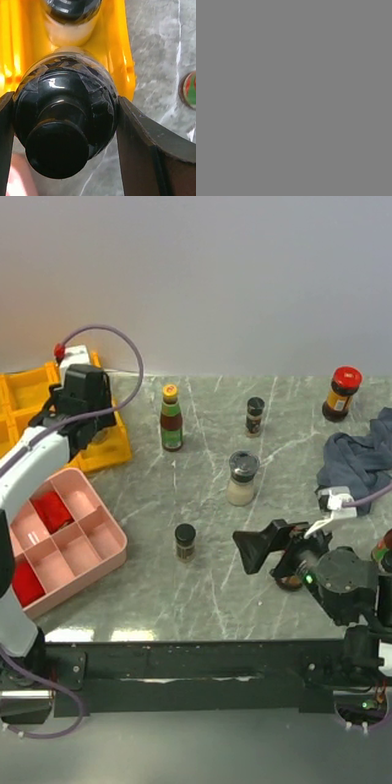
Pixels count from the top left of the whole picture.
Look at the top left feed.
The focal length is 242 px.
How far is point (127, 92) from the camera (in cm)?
25.1
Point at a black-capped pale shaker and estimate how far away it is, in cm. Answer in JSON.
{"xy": [64, 101], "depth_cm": 11.3}
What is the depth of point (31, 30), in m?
0.32
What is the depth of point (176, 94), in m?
0.33
